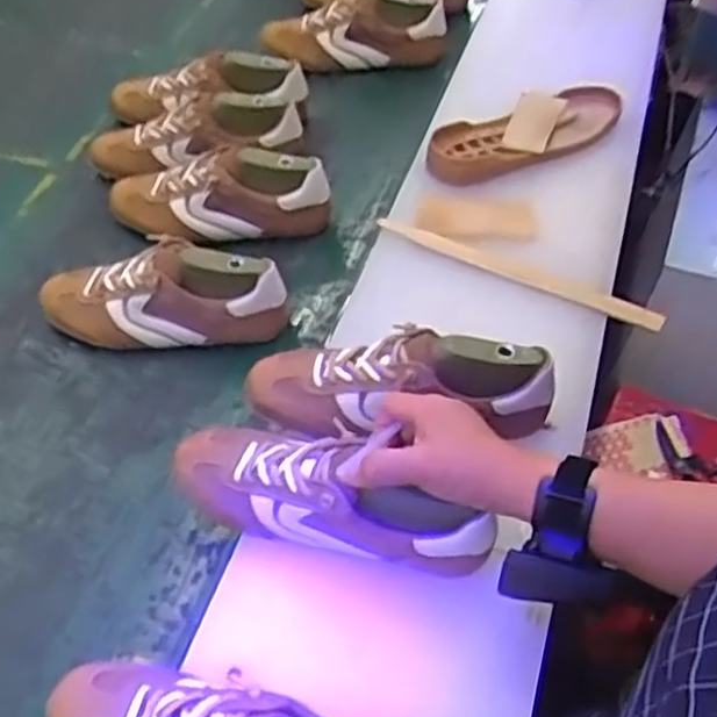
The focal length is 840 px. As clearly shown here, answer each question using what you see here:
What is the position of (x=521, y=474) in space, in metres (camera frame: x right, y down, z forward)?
(0.109, 0.078, 0.561)

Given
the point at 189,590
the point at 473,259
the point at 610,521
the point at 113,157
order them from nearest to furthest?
1. the point at 610,521
2. the point at 189,590
3. the point at 473,259
4. the point at 113,157

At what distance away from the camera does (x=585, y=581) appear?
1.761 ft

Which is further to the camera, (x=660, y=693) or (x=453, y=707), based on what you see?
(x=453, y=707)

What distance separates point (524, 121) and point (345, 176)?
22.9 centimetres

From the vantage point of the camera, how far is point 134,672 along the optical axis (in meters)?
0.543

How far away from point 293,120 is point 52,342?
0.399 metres

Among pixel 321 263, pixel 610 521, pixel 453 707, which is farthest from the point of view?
pixel 321 263

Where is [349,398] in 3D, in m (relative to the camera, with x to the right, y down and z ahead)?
(-0.008, 0.033, 0.690)

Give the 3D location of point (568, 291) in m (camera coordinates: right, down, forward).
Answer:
(0.207, -0.066, 0.825)

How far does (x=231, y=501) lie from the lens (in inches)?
25.17

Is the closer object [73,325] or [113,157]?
[73,325]

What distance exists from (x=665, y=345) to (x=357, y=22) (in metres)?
0.612

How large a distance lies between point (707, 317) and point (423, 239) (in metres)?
0.388

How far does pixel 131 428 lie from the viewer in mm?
803

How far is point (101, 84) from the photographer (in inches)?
50.44

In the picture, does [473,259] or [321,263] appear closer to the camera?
[473,259]

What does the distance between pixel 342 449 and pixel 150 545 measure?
0.221 meters

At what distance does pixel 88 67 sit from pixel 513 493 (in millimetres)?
1020

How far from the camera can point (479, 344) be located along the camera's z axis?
684 mm

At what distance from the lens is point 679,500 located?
51.6 cm

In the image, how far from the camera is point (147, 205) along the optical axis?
97.2cm

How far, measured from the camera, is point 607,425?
1.065 m
